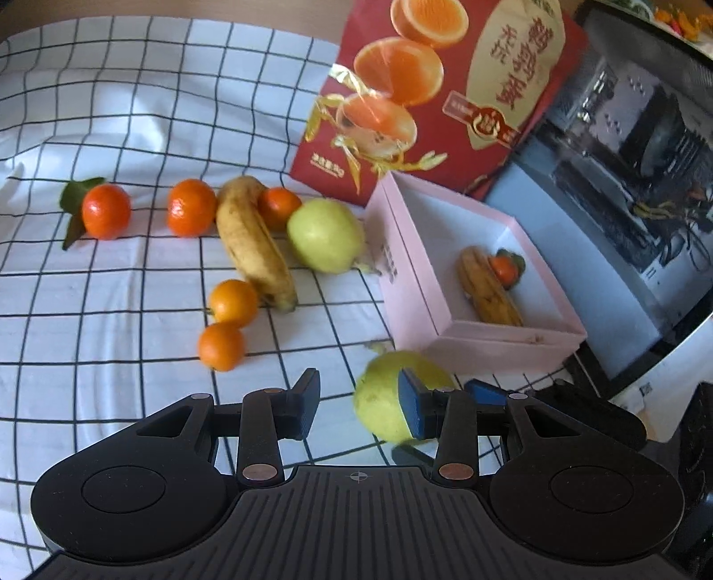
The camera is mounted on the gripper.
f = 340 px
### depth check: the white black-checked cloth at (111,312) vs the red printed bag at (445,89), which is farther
red printed bag

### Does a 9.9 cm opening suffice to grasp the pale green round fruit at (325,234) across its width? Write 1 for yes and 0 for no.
1

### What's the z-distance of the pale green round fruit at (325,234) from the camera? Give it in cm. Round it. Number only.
25

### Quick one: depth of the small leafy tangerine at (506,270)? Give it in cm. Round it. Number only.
37

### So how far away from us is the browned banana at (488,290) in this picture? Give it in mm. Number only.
322

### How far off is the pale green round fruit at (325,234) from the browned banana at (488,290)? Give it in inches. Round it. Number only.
7

